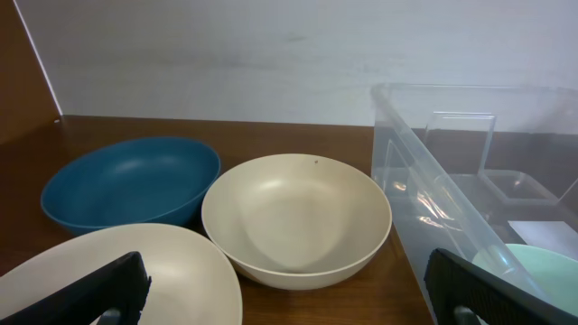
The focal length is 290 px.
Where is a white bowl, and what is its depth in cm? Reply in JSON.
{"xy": [298, 211], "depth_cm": 37.3}
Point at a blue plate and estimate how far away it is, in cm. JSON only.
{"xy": [141, 181], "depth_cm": 42.6}
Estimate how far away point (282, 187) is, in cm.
40.4
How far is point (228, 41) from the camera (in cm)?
55.5
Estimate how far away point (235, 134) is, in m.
0.578
